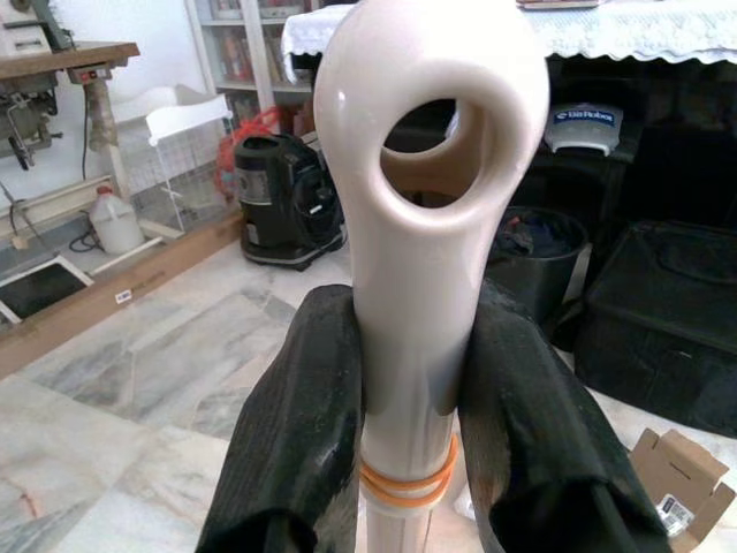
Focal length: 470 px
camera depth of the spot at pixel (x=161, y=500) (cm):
87.6
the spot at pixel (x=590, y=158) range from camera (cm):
107.8
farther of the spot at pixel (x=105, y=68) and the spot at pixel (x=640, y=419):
spot at pixel (x=105, y=68)
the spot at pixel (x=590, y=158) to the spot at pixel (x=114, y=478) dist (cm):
122.1
